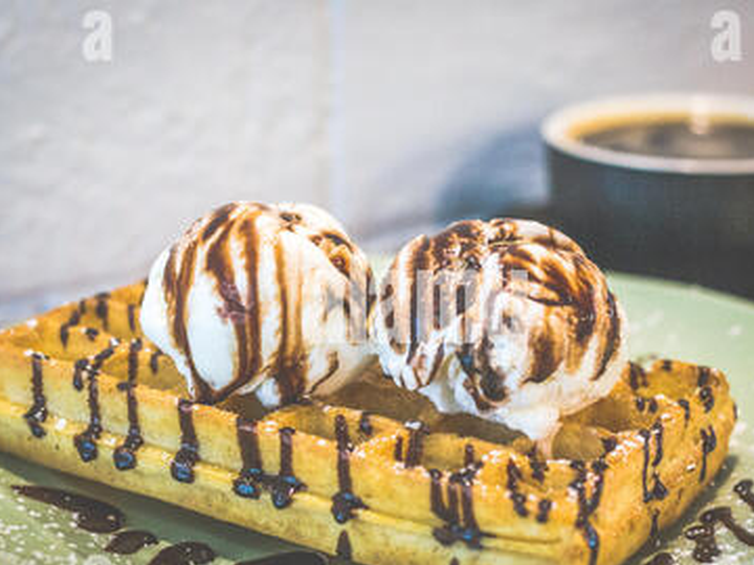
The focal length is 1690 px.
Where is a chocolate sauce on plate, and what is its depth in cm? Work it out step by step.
Position in the image: (78, 507)
Endpoints: (13, 486), (122, 524)
Span in the image = √((122 - 13)² + (524 - 486)²) = 115 px
True span ≈ 2.6 cm
Depth = focal length × true span / span in the image = 1690 × 2.6 / 115 = 38.2 cm
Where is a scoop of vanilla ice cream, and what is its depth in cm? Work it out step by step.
Position in the image: (501, 325)
Endpoints: (380, 291), (627, 358)
Span in the image = √((627 - 380)² + (358 - 291)²) = 256 px
True span ≈ 5.6 cm
Depth = focal length × true span / span in the image = 1690 × 5.6 / 256 = 37.0 cm
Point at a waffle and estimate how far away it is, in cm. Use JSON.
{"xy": [363, 455], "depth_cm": 35.9}
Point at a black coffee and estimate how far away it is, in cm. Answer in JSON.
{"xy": [698, 139], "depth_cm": 54.3}
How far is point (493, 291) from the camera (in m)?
0.36
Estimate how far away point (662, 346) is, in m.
0.46
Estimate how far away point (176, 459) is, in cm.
38.0
